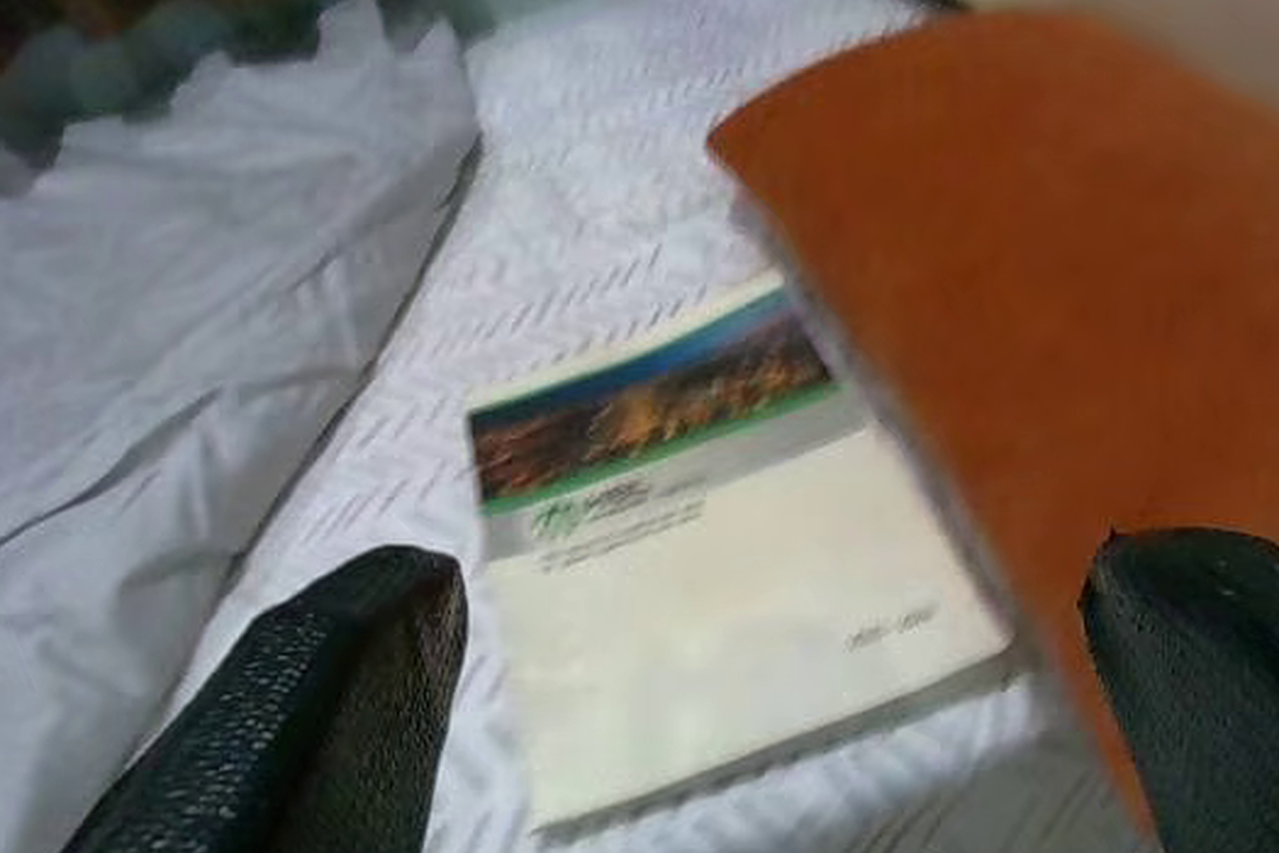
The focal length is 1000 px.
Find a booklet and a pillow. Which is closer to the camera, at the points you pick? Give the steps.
Booklet: pixel (732, 576), depth ≈ 43.8 cm
Pillow: pixel (1141, 308), depth ≈ 34.9 cm
Depths: 34.9 < 43.8
Answer: pillow
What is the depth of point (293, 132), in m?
0.887
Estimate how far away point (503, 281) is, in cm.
67.4
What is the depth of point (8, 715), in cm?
43.2
